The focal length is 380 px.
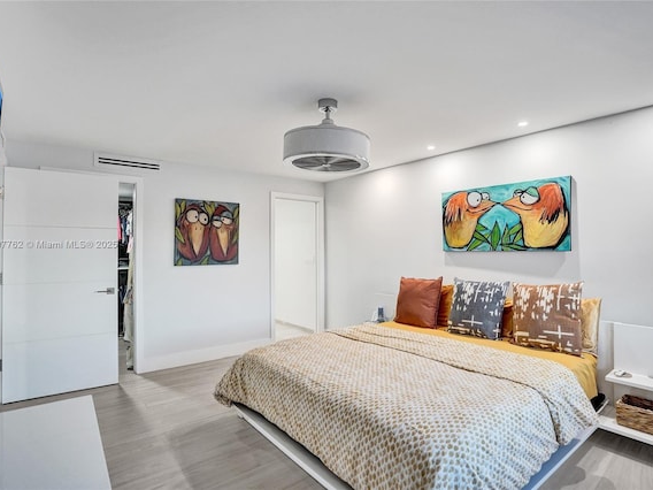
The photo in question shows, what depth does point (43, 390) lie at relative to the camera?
3613 mm

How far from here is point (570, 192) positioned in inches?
121

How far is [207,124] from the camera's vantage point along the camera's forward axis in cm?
318

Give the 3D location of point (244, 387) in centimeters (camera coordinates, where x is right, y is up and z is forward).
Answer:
(-61, -106, 288)

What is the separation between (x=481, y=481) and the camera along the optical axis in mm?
1533

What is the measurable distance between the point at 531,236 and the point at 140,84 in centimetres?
322

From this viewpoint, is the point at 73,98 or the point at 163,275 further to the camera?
the point at 163,275

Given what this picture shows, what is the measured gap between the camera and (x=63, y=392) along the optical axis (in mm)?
3703

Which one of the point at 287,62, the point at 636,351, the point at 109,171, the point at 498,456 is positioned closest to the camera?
the point at 498,456

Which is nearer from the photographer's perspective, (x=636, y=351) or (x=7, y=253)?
(x=636, y=351)

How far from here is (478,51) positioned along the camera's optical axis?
1982 millimetres

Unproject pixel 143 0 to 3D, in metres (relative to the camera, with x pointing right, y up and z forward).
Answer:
(-0.77, 1.03, 1.62)

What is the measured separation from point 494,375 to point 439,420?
71 cm

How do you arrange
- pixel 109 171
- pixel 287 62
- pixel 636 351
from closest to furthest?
pixel 287 62 < pixel 636 351 < pixel 109 171

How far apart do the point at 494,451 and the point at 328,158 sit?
194 cm

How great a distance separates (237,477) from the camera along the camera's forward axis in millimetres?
2291

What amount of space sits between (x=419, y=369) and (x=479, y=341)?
3.20ft

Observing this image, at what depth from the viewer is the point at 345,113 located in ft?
9.55

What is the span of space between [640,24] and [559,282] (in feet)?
6.61

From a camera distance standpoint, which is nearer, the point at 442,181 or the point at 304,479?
the point at 304,479

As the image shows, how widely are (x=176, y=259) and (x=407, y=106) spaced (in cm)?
314

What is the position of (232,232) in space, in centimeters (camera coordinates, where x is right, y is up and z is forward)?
(-119, 15, 489)

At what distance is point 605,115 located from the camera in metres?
2.89
